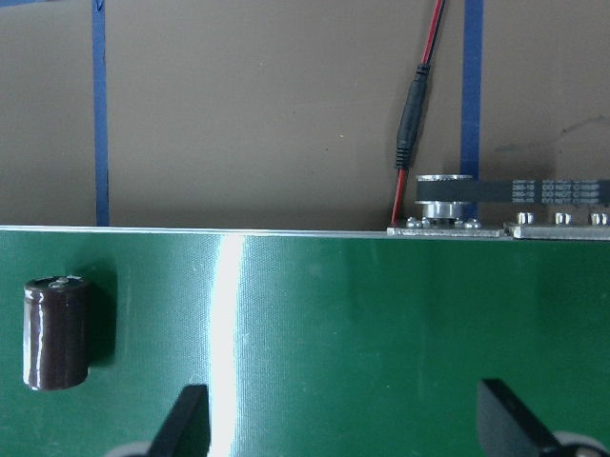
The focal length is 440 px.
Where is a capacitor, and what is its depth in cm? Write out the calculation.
Position in the image: (55, 300)
Opposite edges: (55, 389), (57, 277)
Span in the image = √((57 − 55)² + (389 − 277)²) = 112 px
True span ≈ 5.9 cm
Distance from the camera = focal length × true span ÷ span in the image = 440 × 5.9 ÷ 112 = 23.2 cm
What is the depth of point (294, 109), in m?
0.271
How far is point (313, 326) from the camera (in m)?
0.211
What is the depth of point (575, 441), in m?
0.186
